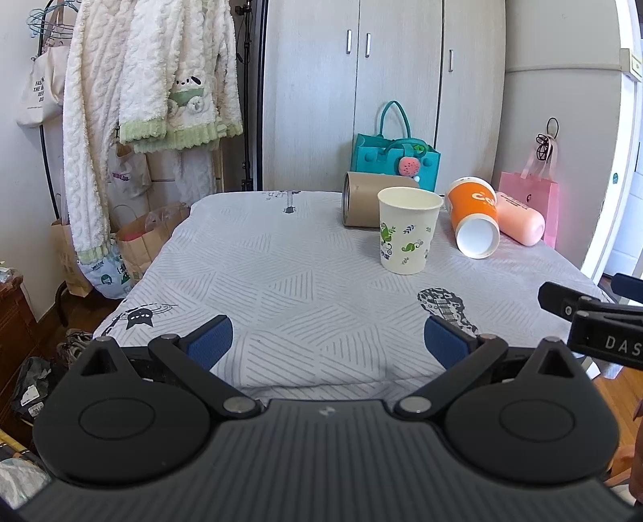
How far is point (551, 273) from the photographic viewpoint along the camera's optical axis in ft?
1.074

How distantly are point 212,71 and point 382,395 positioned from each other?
0.937 metres

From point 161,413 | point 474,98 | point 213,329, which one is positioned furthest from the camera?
point 474,98

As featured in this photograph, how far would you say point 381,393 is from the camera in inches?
6.96

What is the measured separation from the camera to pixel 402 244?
29.0 centimetres

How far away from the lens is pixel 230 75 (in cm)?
84.1

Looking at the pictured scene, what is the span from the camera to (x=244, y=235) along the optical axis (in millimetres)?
370

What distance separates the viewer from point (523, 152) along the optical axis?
98.5 centimetres

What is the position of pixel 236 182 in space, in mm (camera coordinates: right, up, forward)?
(-399, 299, 1308)

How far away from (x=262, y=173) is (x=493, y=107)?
1.009 metres

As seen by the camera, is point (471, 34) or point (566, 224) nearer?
point (566, 224)

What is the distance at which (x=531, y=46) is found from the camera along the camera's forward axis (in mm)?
786

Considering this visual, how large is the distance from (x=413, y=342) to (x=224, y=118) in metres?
0.927

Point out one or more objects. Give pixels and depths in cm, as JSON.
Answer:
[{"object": "orange cup", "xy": [473, 218], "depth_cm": 33.3}, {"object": "teal bag", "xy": [395, 159], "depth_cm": 90.6}, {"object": "pink cup", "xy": [520, 217], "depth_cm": 38.9}, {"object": "tan cup", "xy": [367, 198], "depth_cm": 37.3}, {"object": "grey patterned table", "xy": [289, 278], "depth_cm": 29.2}]

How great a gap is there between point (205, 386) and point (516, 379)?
3.15 inches

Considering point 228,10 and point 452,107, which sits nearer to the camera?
point 228,10

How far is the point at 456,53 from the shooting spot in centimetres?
92.4

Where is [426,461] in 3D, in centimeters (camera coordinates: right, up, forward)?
(1.8, -3.8, 4.1)
